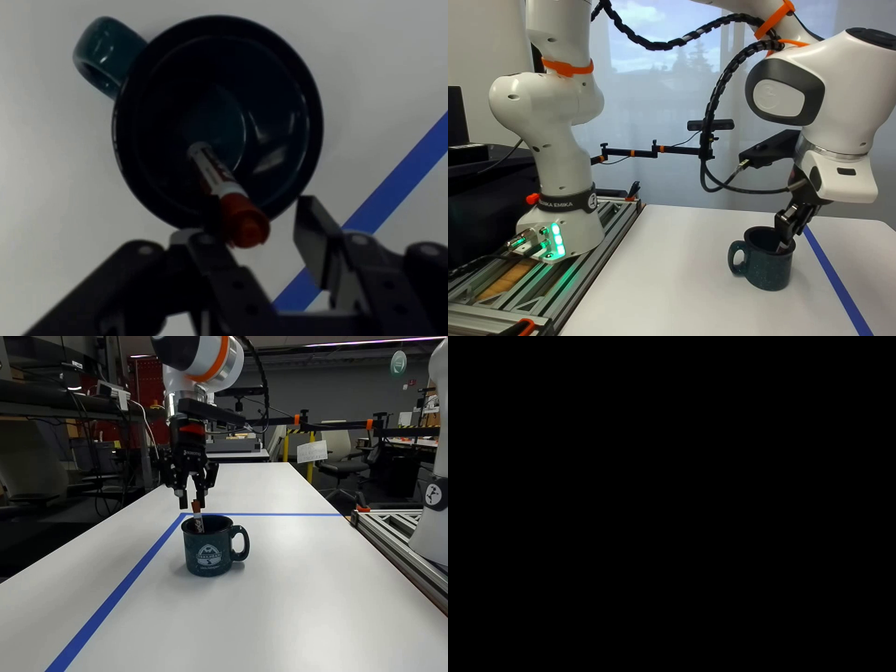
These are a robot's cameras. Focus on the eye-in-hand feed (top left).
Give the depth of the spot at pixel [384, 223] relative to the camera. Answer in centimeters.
33 cm.

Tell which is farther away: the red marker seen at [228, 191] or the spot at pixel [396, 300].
It's the red marker seen at [228, 191].

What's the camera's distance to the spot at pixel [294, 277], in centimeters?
Depth: 31 cm.

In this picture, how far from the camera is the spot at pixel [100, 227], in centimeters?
About 26 cm from the camera.

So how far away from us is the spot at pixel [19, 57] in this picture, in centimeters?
24 cm.

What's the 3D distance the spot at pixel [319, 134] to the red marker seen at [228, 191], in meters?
Around 0.06 m, point to point.

